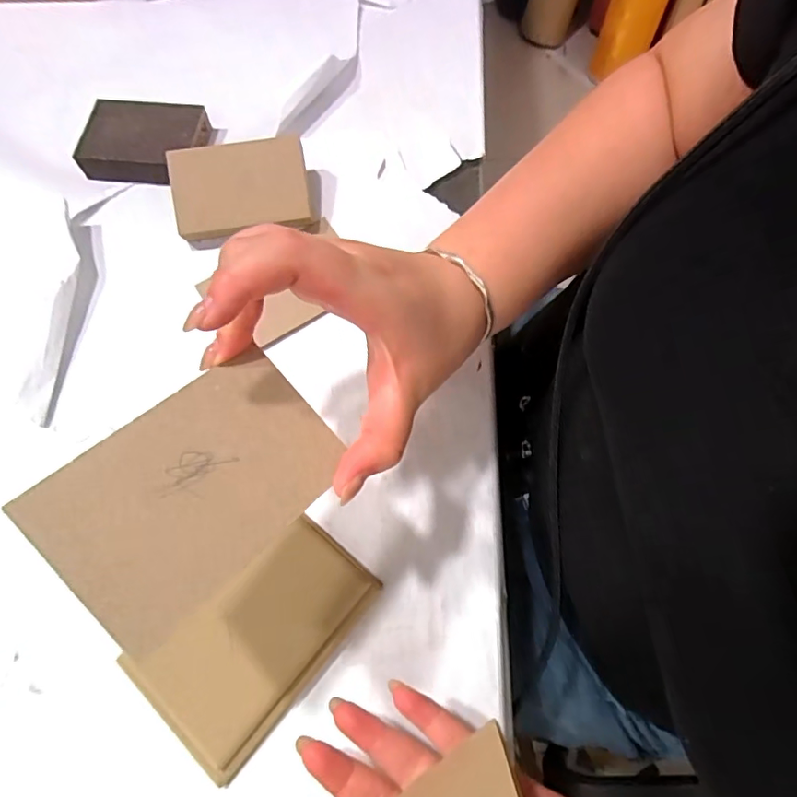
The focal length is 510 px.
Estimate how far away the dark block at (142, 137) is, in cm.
45.7
